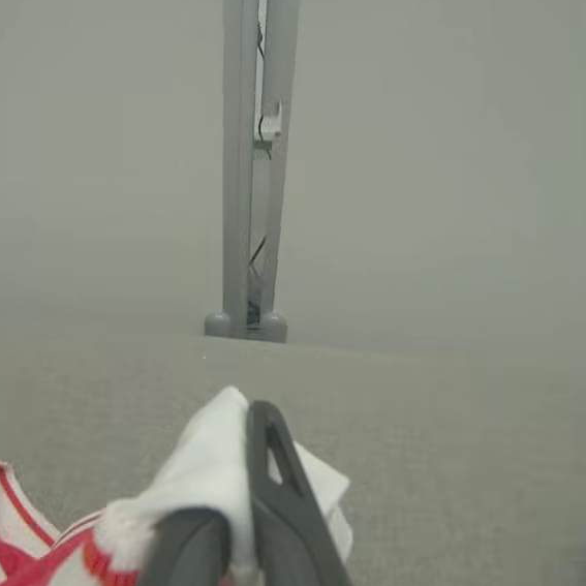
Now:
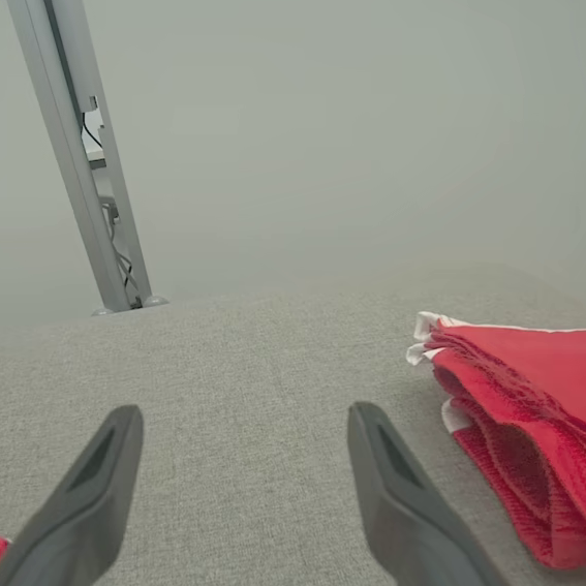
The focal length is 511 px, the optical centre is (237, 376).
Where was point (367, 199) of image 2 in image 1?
[528, 273]
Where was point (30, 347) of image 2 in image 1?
[168, 365]
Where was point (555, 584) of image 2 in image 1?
out of view
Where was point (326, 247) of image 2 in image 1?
[467, 310]
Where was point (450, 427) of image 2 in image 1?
out of view
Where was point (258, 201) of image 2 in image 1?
[412, 246]
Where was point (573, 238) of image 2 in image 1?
out of view
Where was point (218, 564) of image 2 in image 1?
out of view
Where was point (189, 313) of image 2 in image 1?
[338, 373]
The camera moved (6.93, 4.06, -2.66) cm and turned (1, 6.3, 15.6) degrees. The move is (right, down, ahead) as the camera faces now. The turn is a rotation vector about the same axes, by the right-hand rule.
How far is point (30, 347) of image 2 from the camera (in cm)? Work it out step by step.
Same point in image 1: (168, 365)
Lens distortion: small
Without the rotation = (168, 365) rotated by (-1, -6.3, -15.6) degrees = (111, 401)
Shift in x = 111 - 30 = 81 px
Pixels from centre = 111 - 237 = -126 px
Depth = (focal length × move right - pixels from centre × move ahead) / shift = (511 × 6.93 - (-126) × (-2.66)) / 81 = (3541.23 - 335.16) / 81 = 3206.07 / 81 = 39.6 cm
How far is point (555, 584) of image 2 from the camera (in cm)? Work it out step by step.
Same point in image 1: out of view, so can't triangulate
Depth ≈ 18.5 cm
